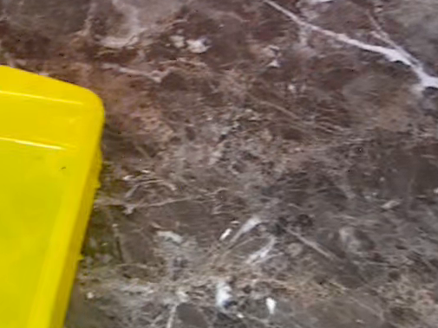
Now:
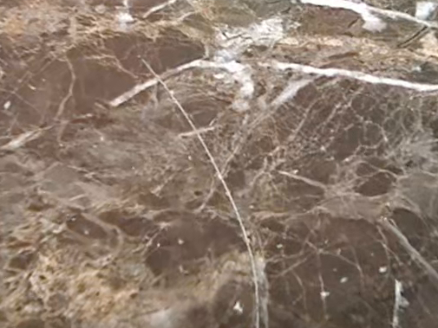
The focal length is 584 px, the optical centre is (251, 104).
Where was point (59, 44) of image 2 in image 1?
[407, 142]
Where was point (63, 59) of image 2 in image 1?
[410, 153]
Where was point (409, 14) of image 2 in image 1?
out of view
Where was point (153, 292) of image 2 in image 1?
out of view
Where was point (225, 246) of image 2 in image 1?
out of view
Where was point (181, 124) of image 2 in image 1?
out of view
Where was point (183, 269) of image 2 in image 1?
out of view
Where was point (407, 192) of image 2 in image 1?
out of view
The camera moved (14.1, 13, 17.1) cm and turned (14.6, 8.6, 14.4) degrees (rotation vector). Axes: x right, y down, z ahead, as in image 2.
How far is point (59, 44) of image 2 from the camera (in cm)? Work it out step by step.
Same point in image 1: (407, 142)
Lens distortion: small
Corrected for the turn = (407, 142) rotated by (-14.6, -8.6, -14.4) degrees = (344, 262)
Parallax in x = 344 - 59 = 285 px
Pixels from centre = 344 - 251 = 93 px
Depth = (focal length × move right - pixels from centre × move ahead) / parallax = (584 × 14.1 - 93 × 17.1) / 285 = (8234.4 - 1590.3) / 285 = 6644.1 / 285 = 23.3 cm
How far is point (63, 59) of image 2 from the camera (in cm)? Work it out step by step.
Same point in image 1: (410, 153)
Lens distortion: small
Corrected for the turn = (410, 153) rotated by (-14.6, -8.6, -14.4) degrees = (351, 272)
Parallax in x = 351 - 63 = 288 px
Pixels from centre = 351 - 251 = 100 px
Depth = (focal length × move right - pixels from centre × move ahead) / parallax = (584 × 14.1 - 100 × 17.1) / 288 = (8234.4 - 1710) / 288 = 6524.4 / 288 = 22.7 cm
